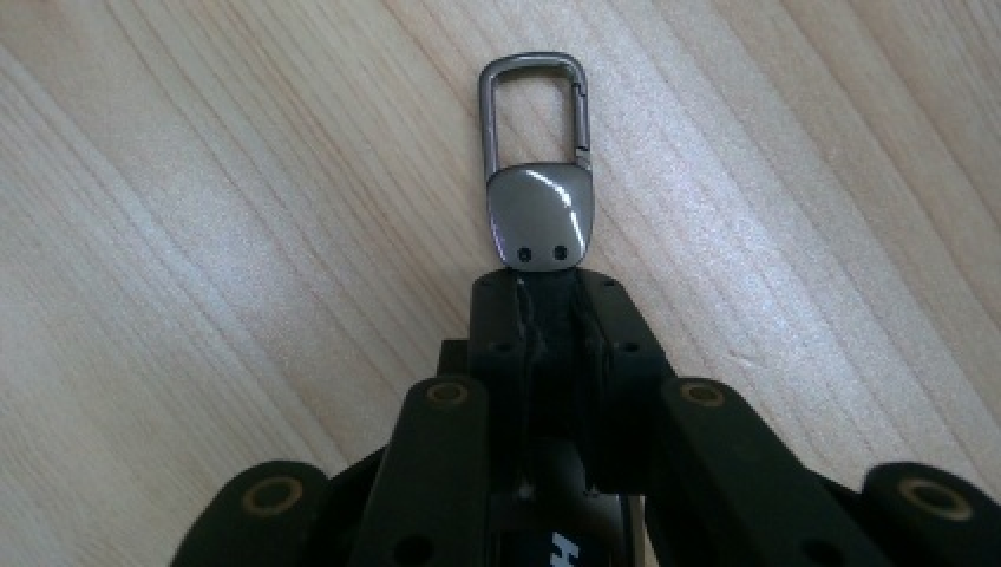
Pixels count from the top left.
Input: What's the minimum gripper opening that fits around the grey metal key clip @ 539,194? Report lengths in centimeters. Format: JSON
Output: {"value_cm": 2.1}
